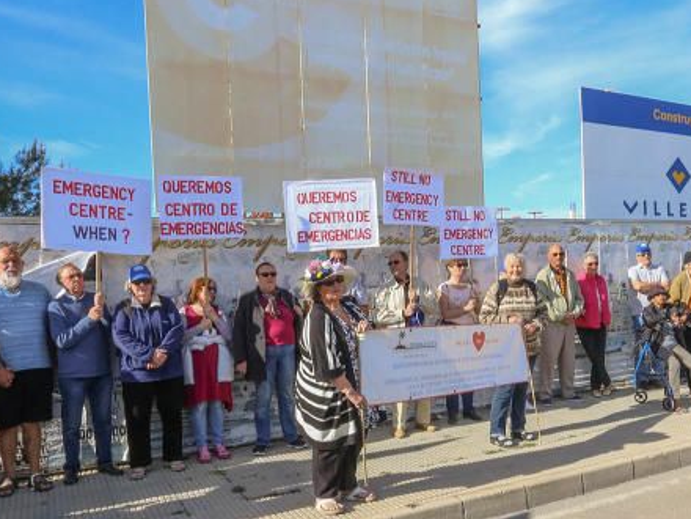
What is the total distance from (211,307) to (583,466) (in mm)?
3865

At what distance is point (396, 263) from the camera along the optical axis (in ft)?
29.7

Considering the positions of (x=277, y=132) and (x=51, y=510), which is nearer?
(x=51, y=510)

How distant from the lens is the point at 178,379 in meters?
7.56

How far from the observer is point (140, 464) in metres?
7.52

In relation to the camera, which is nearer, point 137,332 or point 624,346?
point 137,332

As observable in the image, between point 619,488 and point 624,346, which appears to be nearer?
point 619,488

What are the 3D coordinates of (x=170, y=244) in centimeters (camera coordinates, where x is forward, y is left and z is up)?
(848, 168, 12)

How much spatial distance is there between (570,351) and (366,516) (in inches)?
200

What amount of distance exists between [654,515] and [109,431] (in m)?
4.83

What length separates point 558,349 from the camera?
976 cm

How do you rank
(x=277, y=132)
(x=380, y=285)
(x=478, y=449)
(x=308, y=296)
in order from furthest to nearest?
1. (x=277, y=132)
2. (x=380, y=285)
3. (x=478, y=449)
4. (x=308, y=296)

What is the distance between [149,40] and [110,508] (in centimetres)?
863

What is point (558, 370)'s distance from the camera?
991 cm

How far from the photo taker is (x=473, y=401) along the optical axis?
9464 millimetres

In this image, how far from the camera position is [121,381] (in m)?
7.56

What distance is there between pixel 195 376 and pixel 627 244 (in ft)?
20.5

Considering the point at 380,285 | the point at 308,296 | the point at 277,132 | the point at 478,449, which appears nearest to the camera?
the point at 308,296

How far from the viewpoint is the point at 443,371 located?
7.06 m

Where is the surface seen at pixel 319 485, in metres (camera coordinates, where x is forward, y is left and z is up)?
(5.75, 0.18, -1.62)

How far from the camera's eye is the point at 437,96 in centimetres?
1558

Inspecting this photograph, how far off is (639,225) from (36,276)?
7571mm

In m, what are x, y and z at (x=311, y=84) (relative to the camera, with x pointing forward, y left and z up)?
(14.40, 0.49, 2.95)
